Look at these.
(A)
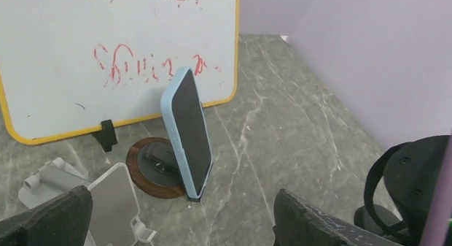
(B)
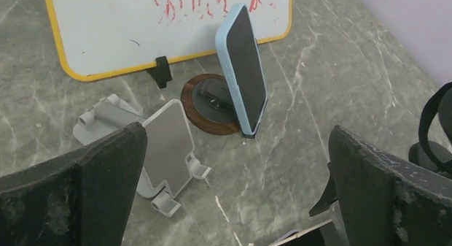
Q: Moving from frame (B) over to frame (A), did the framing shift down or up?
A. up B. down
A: A. up
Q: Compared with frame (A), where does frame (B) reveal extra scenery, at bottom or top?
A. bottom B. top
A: A. bottom
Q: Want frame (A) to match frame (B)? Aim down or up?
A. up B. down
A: B. down
